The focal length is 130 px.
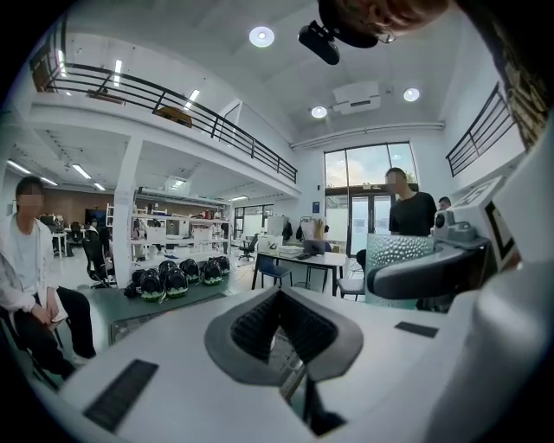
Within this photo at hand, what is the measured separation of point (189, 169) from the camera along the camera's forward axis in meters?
3.123

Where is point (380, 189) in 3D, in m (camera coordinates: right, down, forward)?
(3.620, -1.166, 3.860)

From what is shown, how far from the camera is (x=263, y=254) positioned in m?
1.629

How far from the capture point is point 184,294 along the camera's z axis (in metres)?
1.515

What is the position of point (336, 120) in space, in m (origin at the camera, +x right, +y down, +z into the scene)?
(2.294, -4.015, 4.115)

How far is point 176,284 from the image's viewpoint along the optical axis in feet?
4.612

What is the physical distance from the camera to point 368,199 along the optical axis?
4132 millimetres

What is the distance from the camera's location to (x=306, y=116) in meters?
4.338

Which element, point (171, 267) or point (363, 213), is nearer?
point (171, 267)

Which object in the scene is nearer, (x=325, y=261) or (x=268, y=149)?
(x=325, y=261)

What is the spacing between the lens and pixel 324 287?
6.850ft

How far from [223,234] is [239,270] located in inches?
37.62

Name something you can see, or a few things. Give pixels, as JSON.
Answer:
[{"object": "cup", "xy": [396, 257]}]

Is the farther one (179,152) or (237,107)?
(237,107)

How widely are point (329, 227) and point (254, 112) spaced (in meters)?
4.888

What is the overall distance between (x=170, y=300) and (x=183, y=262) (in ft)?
2.530

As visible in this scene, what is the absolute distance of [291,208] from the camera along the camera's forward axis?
5.508 metres

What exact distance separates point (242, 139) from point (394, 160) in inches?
201.25
